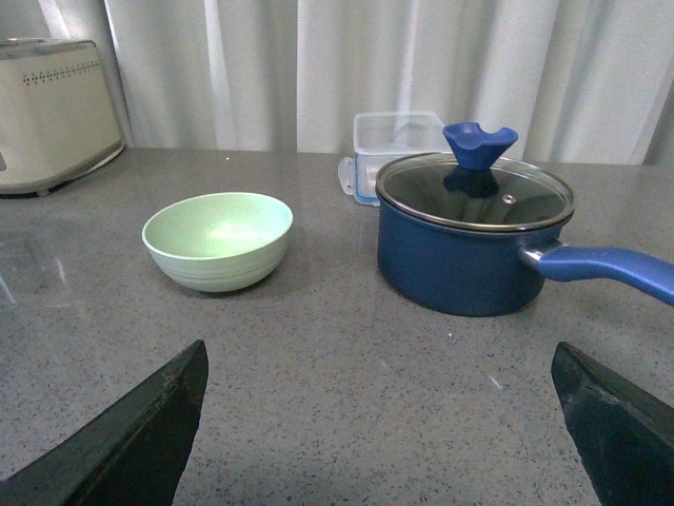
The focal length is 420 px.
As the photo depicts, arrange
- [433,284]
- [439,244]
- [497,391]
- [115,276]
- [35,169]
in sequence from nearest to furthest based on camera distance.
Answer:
[497,391]
[439,244]
[433,284]
[115,276]
[35,169]

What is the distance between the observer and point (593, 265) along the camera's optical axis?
26.2 centimetres

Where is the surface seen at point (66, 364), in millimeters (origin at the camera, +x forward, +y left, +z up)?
(306, 200, -78)

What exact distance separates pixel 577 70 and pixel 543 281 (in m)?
0.477

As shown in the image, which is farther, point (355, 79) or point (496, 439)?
point (355, 79)

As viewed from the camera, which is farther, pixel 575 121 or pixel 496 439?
pixel 575 121

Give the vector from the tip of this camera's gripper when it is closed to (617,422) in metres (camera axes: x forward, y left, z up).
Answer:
(-0.021, -0.046, -0.009)

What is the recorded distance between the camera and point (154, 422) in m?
0.075

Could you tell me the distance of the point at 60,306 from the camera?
369mm

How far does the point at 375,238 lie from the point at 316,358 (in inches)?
7.60

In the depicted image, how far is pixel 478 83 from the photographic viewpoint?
2.197ft

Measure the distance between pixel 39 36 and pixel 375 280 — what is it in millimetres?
718

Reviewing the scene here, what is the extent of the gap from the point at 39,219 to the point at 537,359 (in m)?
0.580

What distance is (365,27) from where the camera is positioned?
25.10 inches

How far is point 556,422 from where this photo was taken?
25.9cm

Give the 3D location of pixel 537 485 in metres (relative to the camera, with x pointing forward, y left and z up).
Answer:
(0.225, -0.108, -0.123)

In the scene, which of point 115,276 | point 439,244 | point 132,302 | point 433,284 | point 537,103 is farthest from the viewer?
point 537,103

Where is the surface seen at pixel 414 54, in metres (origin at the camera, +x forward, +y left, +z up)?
(0.632, -0.117, 0.309)

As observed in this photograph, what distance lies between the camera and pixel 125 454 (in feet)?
0.222

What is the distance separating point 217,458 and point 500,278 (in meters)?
0.234

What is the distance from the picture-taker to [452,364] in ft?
0.992

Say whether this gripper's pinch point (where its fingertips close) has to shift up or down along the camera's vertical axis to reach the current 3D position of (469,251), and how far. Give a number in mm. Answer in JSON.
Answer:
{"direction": "up", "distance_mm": 27}

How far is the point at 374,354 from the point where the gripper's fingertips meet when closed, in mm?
217

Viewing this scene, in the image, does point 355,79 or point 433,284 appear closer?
point 433,284

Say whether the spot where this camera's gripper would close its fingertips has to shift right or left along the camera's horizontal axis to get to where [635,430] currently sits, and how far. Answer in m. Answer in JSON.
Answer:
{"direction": "right", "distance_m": 0.046}

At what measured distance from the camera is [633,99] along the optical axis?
648 mm

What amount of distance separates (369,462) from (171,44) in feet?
2.308
